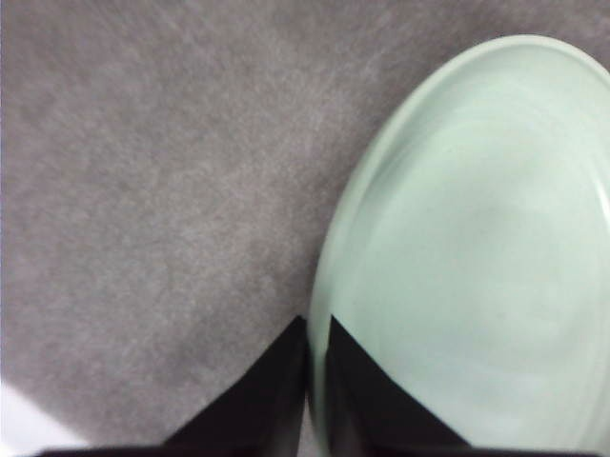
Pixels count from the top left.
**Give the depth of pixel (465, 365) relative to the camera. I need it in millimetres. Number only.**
167

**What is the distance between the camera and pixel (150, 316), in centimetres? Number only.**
17.1

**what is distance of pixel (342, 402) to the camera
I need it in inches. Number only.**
3.1

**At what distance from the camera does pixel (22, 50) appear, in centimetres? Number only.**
16.6

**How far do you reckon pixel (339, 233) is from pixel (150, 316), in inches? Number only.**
3.7

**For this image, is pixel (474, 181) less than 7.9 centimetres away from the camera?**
nope

